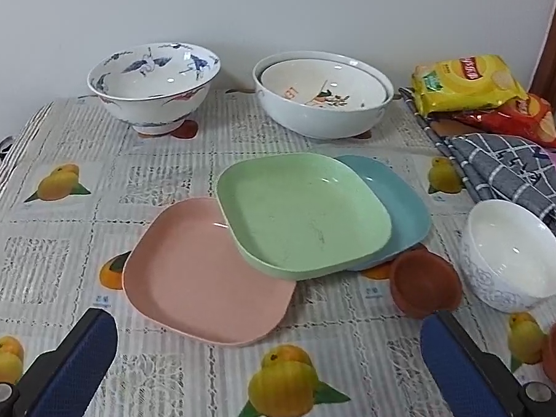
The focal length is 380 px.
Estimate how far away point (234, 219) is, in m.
0.323
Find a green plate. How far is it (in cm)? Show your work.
Position in the image: (301, 215)
Edges: (232, 233), (371, 191)
Span in pixels = sqrt((371 - 232)**2 + (233 - 191)**2) = 145 px
Real span ~ 13.5 cm
Distance from the camera = focal length * real span / span in pixels = 380 * 13.5 / 145 = 35.4 cm
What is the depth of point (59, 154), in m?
0.449
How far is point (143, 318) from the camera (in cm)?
29.9
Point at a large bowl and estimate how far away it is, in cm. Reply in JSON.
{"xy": [154, 85], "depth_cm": 53.3}
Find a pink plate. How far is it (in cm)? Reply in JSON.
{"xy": [185, 277], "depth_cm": 32.8}
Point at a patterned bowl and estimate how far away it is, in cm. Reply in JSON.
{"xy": [513, 262], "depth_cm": 33.7}
